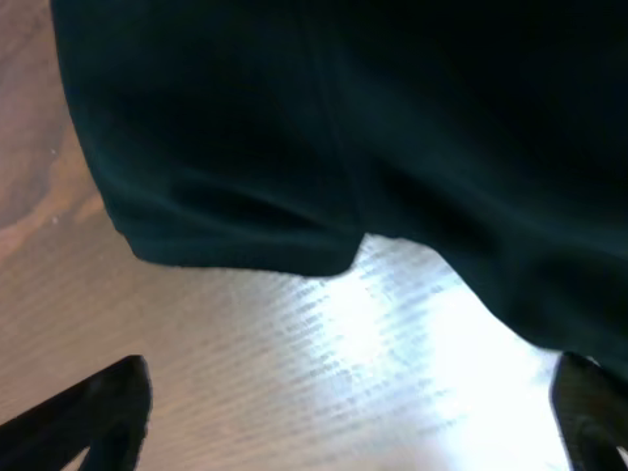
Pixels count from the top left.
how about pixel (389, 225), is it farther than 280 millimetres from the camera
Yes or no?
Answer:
no
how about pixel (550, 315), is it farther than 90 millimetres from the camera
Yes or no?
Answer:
yes
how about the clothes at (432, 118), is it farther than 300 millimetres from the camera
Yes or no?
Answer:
no
